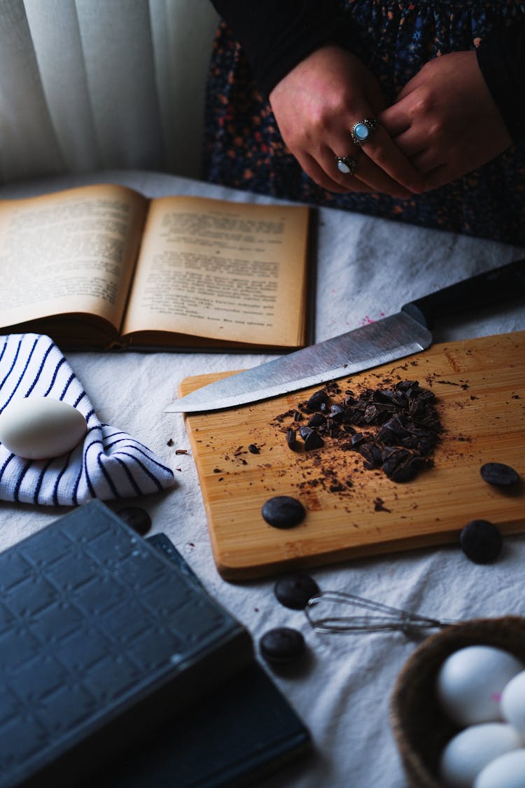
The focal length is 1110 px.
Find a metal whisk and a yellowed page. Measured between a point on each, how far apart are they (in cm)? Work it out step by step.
Metal whisk: at (366, 621), depth ≈ 59.2 cm
Yellowed page: at (221, 271), depth ≈ 81.3 cm
Offset in the image plane ≈ 22.7 cm
Depth offset = 81.3 − 59.2 = 22.1 cm
Total distance = √(offset in the image plane² + depth offset²) = √(22.7² + 22.1²) = 31.7 cm
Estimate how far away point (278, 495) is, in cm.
63.8
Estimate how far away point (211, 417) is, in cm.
69.0
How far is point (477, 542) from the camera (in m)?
0.610
